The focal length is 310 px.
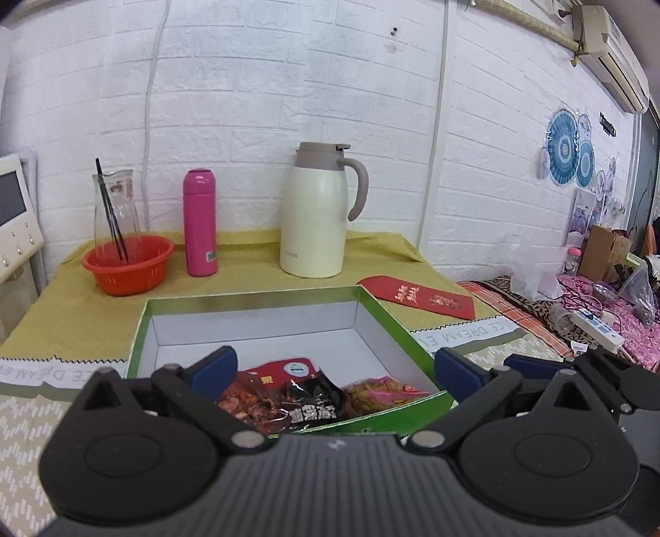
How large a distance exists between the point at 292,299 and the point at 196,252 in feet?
0.87

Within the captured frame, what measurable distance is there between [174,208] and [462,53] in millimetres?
819

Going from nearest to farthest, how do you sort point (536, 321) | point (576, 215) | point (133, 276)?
point (133, 276)
point (536, 321)
point (576, 215)

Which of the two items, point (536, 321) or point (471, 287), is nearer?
point (536, 321)

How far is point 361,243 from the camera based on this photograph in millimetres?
724

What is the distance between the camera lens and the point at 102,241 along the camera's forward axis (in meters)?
0.40

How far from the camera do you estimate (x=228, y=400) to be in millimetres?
246

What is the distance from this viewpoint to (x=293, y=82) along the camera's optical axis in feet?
1.78

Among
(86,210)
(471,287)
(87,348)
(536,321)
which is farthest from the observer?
(471,287)

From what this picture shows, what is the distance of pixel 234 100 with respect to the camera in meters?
0.52

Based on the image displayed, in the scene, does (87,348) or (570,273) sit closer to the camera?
(87,348)

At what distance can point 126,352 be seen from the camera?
1.026ft

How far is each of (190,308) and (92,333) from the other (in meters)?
0.18

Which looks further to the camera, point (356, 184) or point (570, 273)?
point (570, 273)

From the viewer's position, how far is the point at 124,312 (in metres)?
0.39

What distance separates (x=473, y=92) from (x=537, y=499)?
91.4 cm

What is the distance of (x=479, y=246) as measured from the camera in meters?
0.91

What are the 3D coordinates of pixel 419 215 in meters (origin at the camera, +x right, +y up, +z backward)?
(0.208, 0.157, -0.783)

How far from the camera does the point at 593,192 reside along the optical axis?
109.3 cm

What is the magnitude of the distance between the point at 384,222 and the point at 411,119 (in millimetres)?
268

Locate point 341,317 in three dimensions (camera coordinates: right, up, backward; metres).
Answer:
(0.001, -0.059, -0.420)

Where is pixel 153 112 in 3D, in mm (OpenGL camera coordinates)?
(-370, 322, -464)

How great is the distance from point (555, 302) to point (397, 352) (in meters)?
0.71
